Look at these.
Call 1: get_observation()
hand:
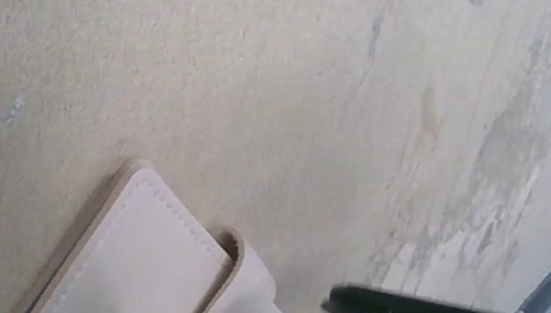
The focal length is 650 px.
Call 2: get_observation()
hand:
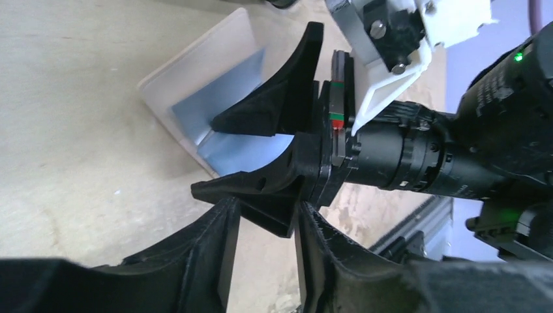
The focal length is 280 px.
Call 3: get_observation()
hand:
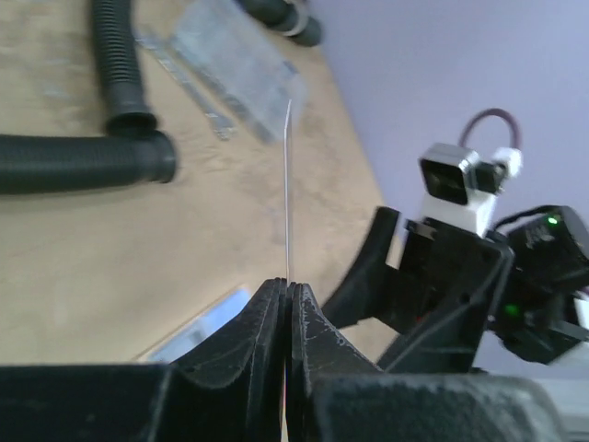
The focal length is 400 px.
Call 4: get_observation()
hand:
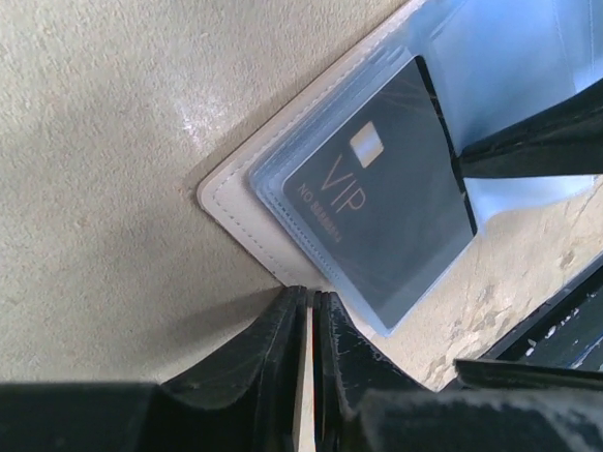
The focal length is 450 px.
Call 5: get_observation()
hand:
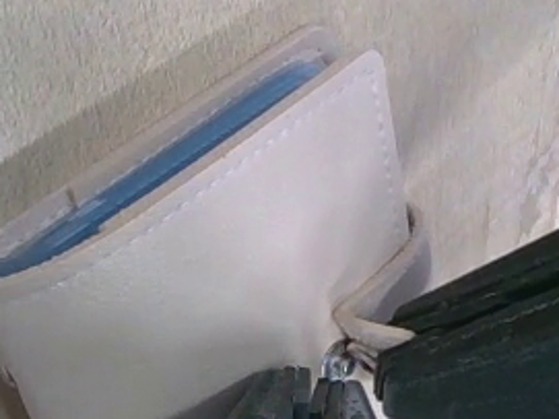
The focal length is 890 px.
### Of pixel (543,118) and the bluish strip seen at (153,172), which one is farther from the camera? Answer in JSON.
{"estimate": "pixel (543,118)"}

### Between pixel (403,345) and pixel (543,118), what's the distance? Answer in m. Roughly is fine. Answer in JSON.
{"estimate_m": 0.11}

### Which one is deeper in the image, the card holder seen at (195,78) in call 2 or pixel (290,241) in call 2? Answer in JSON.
{"estimate": "pixel (290,241) in call 2"}

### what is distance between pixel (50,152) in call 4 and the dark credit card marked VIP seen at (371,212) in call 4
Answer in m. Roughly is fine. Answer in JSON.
{"estimate_m": 0.09}

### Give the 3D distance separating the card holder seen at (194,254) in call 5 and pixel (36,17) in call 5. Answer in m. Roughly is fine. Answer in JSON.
{"estimate_m": 0.04}

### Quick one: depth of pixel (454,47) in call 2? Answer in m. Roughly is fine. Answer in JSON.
{"estimate_m": 0.64}

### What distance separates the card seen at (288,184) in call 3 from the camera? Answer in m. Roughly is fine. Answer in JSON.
{"estimate_m": 0.61}

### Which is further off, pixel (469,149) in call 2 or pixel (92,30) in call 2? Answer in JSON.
{"estimate": "pixel (92,30) in call 2"}

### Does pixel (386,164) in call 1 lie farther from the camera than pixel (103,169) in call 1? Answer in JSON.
{"estimate": true}

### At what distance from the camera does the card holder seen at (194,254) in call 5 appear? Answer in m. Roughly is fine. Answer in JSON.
{"estimate_m": 0.13}

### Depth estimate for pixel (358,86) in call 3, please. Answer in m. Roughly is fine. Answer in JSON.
{"estimate_m": 0.86}

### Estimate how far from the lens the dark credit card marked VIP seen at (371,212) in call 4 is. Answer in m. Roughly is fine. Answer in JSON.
{"estimate_m": 0.14}

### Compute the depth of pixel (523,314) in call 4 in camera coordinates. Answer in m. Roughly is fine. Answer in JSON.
{"estimate_m": 0.26}

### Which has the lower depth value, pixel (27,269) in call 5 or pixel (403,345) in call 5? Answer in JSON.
{"estimate": "pixel (27,269) in call 5"}

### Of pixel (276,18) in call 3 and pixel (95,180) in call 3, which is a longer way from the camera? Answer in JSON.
{"estimate": "pixel (276,18) in call 3"}

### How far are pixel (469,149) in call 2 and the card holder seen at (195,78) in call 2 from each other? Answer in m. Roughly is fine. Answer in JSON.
{"estimate_m": 0.20}

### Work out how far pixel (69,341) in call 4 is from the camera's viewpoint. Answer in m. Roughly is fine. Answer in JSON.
{"estimate_m": 0.12}

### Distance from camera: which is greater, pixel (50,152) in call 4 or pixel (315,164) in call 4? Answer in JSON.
{"estimate": "pixel (315,164) in call 4"}

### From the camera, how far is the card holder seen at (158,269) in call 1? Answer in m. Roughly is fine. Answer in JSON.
{"estimate_m": 0.17}

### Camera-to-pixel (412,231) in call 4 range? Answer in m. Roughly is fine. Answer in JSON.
{"estimate_m": 0.15}

